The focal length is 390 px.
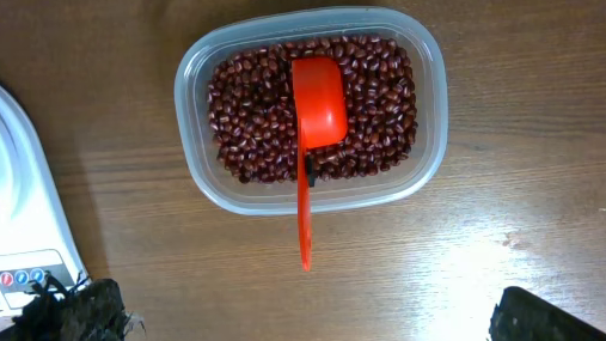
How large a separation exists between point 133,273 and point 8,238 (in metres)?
0.10

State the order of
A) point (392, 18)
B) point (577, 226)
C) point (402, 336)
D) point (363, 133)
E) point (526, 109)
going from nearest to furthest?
point (392, 18)
point (363, 133)
point (526, 109)
point (577, 226)
point (402, 336)

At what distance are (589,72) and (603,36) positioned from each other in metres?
0.03

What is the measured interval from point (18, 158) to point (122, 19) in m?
0.13

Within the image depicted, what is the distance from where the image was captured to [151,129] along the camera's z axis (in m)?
0.31

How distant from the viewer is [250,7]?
0.933 ft

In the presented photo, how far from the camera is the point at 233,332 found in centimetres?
36.3

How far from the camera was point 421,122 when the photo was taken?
0.25 metres

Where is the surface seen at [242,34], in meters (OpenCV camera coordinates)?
(-0.035, -0.079, 0.223)

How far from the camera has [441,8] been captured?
277 mm

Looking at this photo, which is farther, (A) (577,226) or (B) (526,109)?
(A) (577,226)

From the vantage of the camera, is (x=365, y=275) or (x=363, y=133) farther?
(x=365, y=275)

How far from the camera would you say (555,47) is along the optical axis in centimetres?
28.0

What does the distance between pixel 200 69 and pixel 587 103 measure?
0.941ft

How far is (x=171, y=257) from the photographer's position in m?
0.34

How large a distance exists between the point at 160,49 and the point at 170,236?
0.15 m

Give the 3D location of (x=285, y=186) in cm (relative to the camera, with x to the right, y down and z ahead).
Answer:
(-1.2, 1.1, 27.2)

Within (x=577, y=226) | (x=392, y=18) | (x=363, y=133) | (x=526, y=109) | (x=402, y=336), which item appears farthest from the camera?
(x=402, y=336)

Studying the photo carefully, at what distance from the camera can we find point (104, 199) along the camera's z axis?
33.3 cm

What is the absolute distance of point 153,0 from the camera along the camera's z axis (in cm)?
28.7

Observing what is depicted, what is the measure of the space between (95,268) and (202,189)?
0.18 meters

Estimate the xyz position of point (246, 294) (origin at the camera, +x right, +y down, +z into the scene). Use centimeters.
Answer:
(-5.0, 11.1, 35.1)

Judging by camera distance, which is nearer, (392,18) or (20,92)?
(392,18)
